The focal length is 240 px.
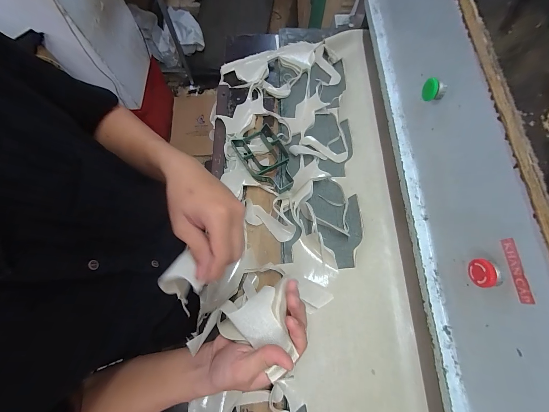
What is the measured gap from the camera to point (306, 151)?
24.21 inches

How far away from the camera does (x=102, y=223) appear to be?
0.27m

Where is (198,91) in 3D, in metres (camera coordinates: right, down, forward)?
(-0.676, -1.019, 2.106)

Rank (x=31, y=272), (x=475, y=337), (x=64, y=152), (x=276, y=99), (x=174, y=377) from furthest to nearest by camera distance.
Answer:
1. (x=276, y=99)
2. (x=475, y=337)
3. (x=174, y=377)
4. (x=64, y=152)
5. (x=31, y=272)

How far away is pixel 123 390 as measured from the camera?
0.31 meters

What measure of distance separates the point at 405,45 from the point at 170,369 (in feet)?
3.05

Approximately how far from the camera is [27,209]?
19.9 centimetres

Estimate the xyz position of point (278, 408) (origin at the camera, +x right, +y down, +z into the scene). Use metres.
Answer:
(0.009, 0.390, 0.457)

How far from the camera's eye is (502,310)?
0.32m

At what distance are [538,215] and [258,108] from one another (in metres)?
0.61

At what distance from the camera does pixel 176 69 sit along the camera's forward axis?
2.08m

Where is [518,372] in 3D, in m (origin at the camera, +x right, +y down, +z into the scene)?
(0.310, 0.211, 0.301)

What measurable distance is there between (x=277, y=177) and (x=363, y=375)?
47.9 centimetres

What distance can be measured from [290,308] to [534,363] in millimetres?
311

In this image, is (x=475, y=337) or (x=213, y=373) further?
(x=475, y=337)

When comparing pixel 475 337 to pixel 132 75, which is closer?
pixel 475 337

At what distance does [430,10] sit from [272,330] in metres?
0.80

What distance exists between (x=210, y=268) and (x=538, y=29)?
0.58 meters

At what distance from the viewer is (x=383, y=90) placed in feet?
1.97

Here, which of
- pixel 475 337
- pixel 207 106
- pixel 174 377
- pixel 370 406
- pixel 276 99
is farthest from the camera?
pixel 207 106

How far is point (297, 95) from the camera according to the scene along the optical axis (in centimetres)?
71.6

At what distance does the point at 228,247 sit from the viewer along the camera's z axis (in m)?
0.23

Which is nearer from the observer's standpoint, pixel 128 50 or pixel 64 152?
pixel 64 152
